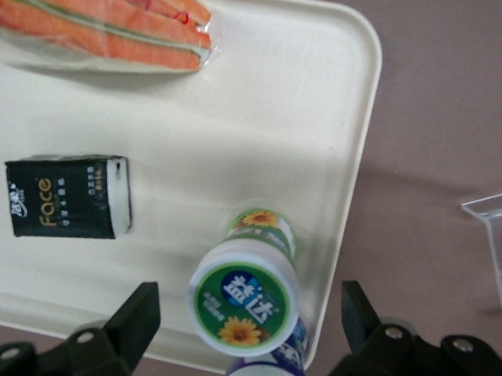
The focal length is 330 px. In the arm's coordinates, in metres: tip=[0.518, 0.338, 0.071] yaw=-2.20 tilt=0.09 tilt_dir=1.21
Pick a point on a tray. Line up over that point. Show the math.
Tray: at (278, 98)
Where the gripper would land: (253, 285)
Gap right in the image ≈ 0.008 m
Gap up in the image ≈ 0.093 m
Image right, in the arm's axes = (cos(yaw), sin(yaw)) = (cos(-2.20), sin(-2.20)) = (-0.589, -0.808)
Image up, in the arm's axes = (-sin(yaw), cos(yaw)) = (0.808, -0.589)
Move = gap right × image right + gap up × image up = 0.008 × (-0.589, -0.808) + 0.093 × (0.808, -0.589) = (0.070, -0.061) m
New position = tip + move = (0.518, 0.338) + (0.070, -0.061) = (0.588, 0.277) m
Distance to move = √(0.070² + (-0.061)²) = 0.093 m
Lined up already (within 0.02 m)? 0.093 ≥ 0.02, so no
